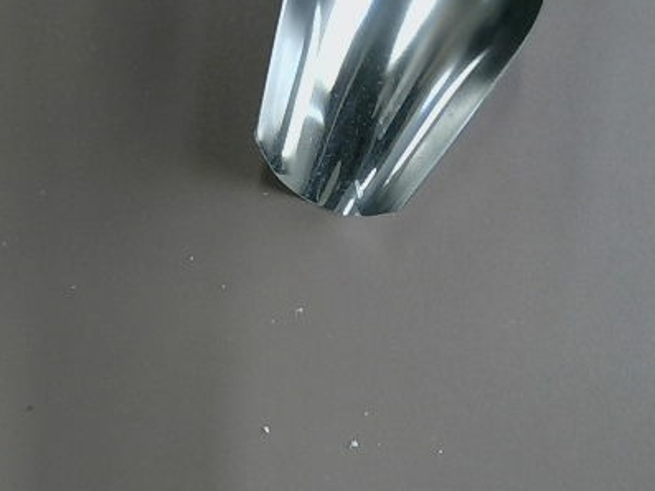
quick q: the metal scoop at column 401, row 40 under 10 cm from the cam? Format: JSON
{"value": false}

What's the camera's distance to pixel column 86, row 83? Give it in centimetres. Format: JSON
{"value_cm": 33.9}

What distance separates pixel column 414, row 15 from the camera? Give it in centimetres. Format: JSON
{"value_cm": 31.7}

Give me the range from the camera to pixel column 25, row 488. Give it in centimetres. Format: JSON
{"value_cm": 33.6}

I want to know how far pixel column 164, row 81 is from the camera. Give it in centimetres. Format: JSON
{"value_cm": 33.9}

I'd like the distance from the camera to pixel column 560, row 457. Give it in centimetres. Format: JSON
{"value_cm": 33.6}

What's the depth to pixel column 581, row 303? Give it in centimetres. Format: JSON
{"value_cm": 33.7}

